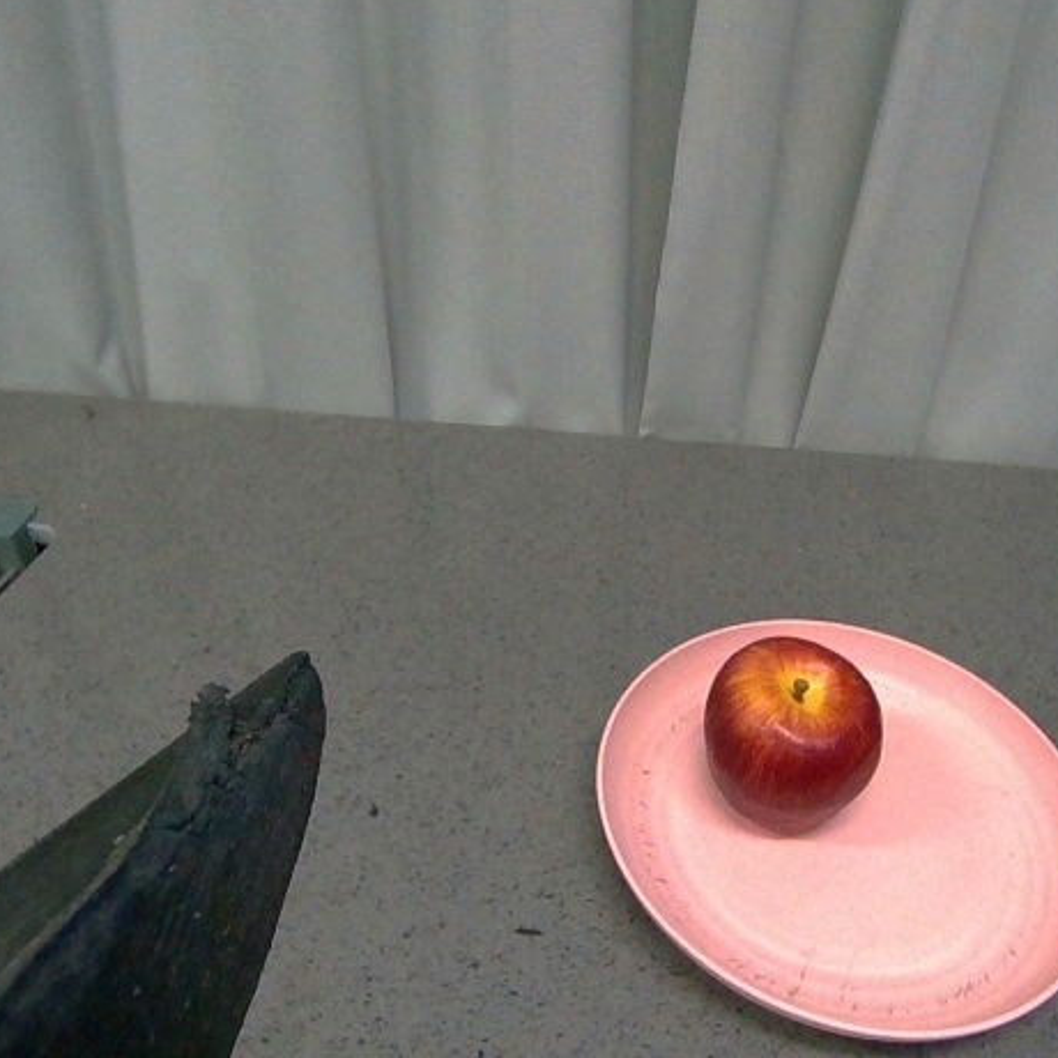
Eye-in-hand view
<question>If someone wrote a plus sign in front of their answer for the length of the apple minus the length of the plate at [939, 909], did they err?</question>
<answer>yes</answer>
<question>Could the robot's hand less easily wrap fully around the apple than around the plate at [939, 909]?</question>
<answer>no</answer>
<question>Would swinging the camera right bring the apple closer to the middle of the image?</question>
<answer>yes</answer>
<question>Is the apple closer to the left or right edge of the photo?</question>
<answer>right</answer>
